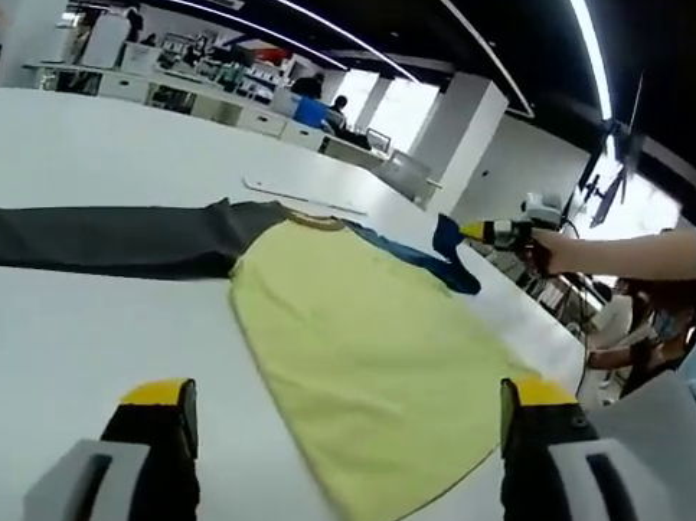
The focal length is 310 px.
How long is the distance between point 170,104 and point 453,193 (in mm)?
4704

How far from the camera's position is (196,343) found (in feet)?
0.627

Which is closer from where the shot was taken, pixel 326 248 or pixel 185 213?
pixel 185 213

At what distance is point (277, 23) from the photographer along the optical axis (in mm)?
4891

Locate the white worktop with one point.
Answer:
(15, 349)

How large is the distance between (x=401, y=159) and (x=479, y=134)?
2.032 metres

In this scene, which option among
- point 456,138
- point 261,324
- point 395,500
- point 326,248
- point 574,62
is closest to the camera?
point 395,500

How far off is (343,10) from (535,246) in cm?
517.3

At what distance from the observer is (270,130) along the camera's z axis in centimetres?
224.1

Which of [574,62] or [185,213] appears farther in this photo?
[574,62]

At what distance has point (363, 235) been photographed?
53.1 cm

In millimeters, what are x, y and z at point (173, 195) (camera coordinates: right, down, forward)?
(-234, -87, 353)

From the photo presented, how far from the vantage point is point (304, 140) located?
245.0 centimetres

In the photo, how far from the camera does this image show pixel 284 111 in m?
2.650

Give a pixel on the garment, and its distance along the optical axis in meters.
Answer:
(362, 349), 0.268 meters

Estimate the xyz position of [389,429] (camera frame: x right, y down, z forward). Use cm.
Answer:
(3.1, 12.5, 19.8)

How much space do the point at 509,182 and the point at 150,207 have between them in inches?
215.86

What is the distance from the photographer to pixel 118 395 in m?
0.125

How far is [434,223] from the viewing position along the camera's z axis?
978 mm
